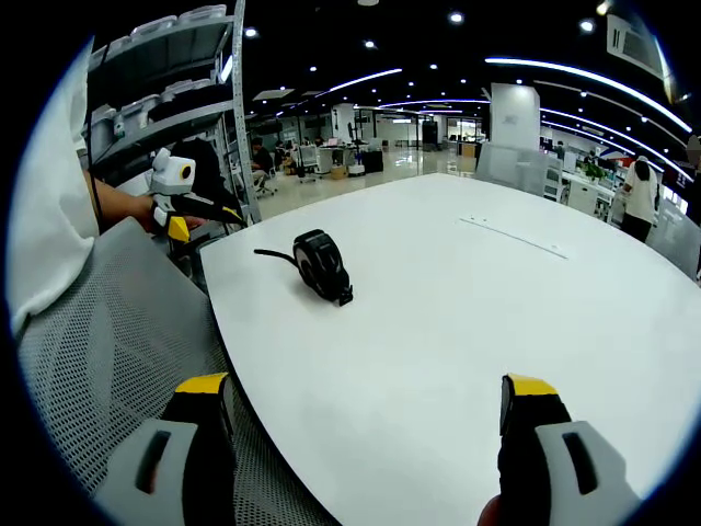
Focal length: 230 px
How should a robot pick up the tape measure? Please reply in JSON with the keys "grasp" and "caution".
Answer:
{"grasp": "close the jaws gently around the sides of the body", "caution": "avoid snagging the strap or pulling out the tape"}
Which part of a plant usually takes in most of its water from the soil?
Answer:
The roots.
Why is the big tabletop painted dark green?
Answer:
It isn't green; it's white.
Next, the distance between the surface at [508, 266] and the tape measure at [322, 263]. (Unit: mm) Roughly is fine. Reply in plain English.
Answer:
About 324 mm.
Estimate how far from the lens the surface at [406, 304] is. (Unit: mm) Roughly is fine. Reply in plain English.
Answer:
308 mm, roughly.
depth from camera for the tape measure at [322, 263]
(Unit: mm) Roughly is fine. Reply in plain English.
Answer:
Around 299 mm.
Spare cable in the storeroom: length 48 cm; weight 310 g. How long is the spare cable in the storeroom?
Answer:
The spare cable is 48 cm long.
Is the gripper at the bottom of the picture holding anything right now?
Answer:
No, its jaws are open and there is nothing between them.
